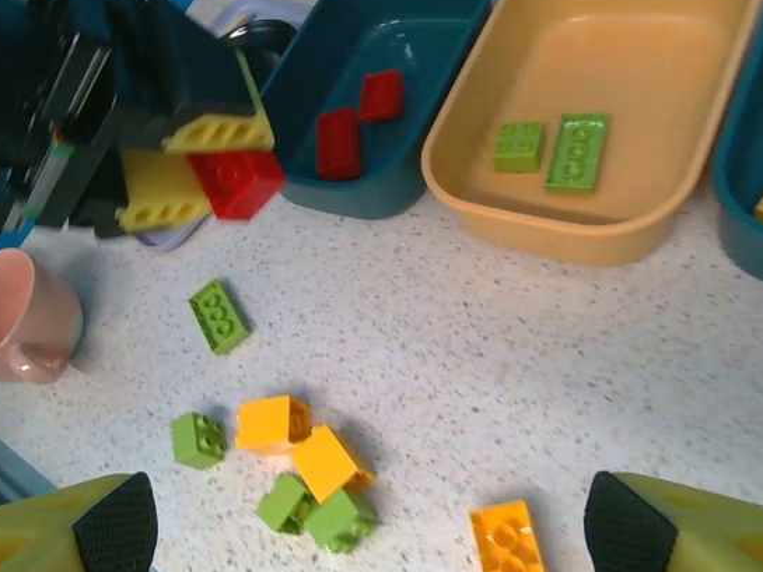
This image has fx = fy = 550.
**Question:** In the image, which direction should the light green lego at column 573, row 174 be nudged to increase its distance from the long green brick at column 217, row 316, right or left?
[1] left [2] right
**Answer:** 2

**Question:** From the wrist camera's view, on which side of the gripper, left or right, could another object sit while sharing the light green lego at column 573, row 174's side?
[1] left [2] right
**Answer:** 2

**Question:** To protect a centred gripper from the orange container at column 634, row 39, on which side should a bumper pad go, left or right?
[1] left [2] right
**Answer:** 2

